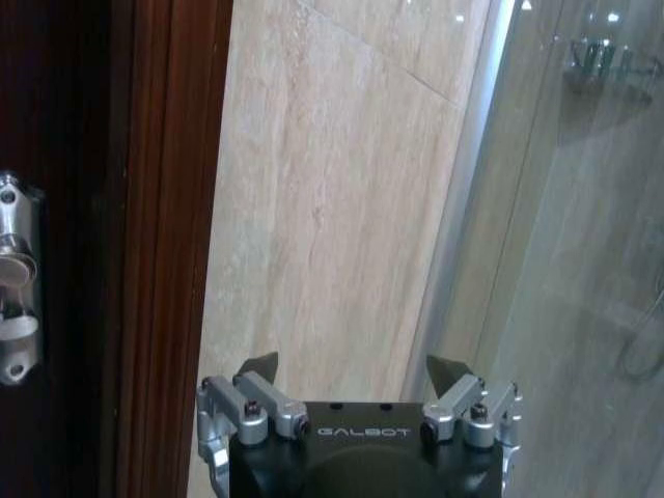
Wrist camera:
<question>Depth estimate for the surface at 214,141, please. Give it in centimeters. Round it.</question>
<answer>28</answer>
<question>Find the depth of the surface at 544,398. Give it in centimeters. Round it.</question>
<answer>58</answer>
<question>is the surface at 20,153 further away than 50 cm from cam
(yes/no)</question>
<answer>no</answer>
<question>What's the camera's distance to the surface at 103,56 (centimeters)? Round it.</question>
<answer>26</answer>
